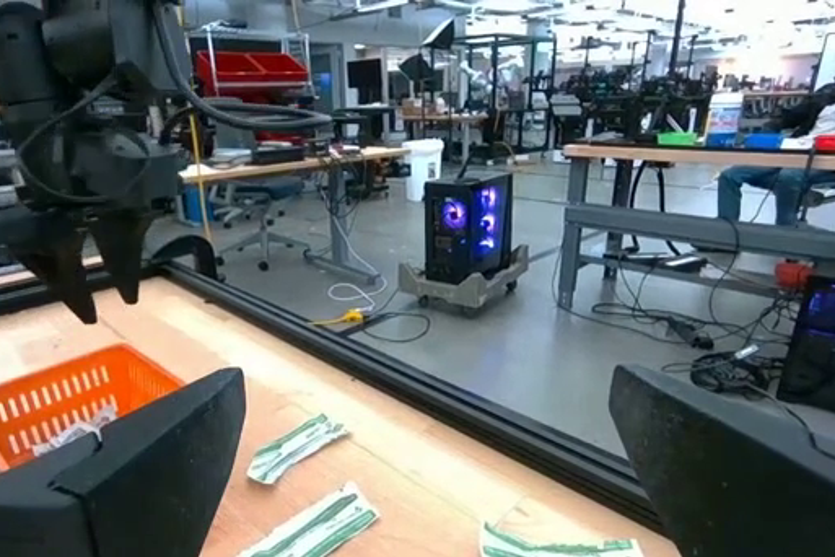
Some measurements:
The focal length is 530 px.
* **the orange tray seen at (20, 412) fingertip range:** 37 cm.
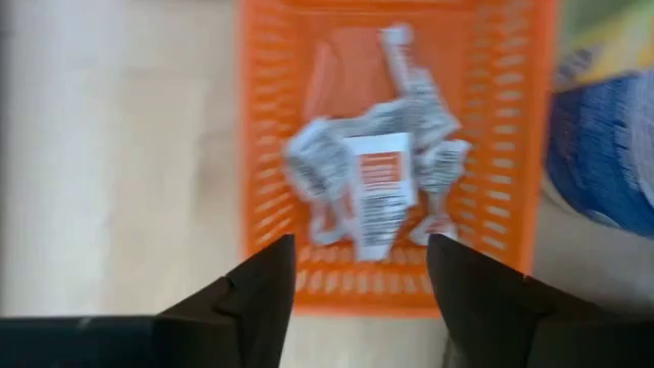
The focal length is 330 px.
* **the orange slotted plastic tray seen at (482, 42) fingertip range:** 12 cm.
